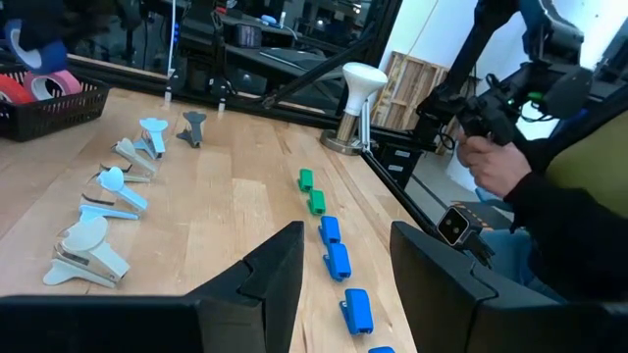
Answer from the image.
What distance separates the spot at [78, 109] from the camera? In camera coordinates, the spot at [78, 109] has a depth of 45.1 centimetres.
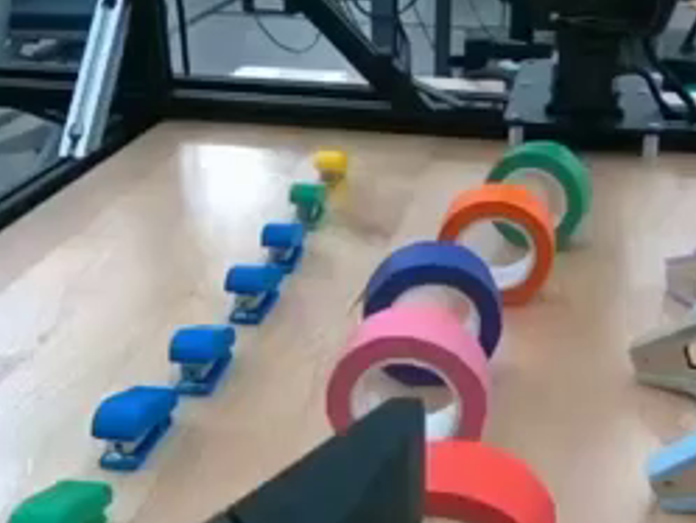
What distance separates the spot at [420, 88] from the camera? In camera coordinates, the spot at [420, 88] has a depth of 75.6 centimetres.
